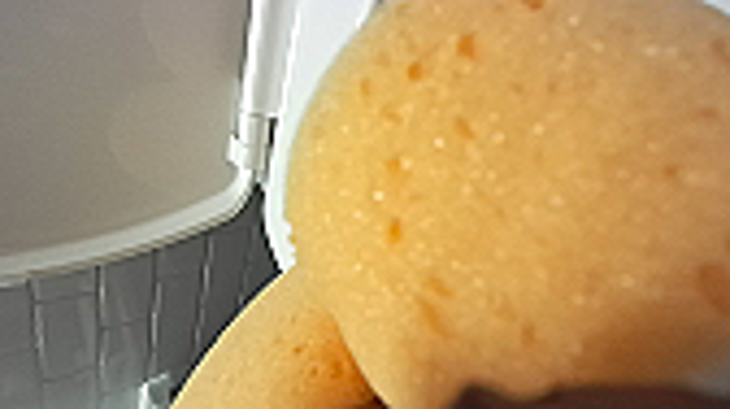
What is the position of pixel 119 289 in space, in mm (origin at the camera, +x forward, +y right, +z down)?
(609, -380, 131)

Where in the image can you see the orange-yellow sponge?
[523,197]

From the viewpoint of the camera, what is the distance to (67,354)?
60.9 centimetres

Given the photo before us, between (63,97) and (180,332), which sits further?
(180,332)

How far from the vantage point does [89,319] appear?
604 millimetres

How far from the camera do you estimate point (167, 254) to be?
630 mm

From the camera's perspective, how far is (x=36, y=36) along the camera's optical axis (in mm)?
251

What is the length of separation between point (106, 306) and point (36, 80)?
470 mm

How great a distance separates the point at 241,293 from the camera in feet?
2.51

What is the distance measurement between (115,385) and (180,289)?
22.3 centimetres

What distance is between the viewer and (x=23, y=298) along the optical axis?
1.729ft

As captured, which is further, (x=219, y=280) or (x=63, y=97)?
(x=219, y=280)

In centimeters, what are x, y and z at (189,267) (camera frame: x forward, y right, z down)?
(66.6, -29.1, 10.5)

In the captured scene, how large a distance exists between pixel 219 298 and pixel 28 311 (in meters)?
0.29

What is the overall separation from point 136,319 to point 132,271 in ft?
0.34

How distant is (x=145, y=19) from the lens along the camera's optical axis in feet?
0.85

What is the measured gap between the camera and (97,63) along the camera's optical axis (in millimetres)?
260
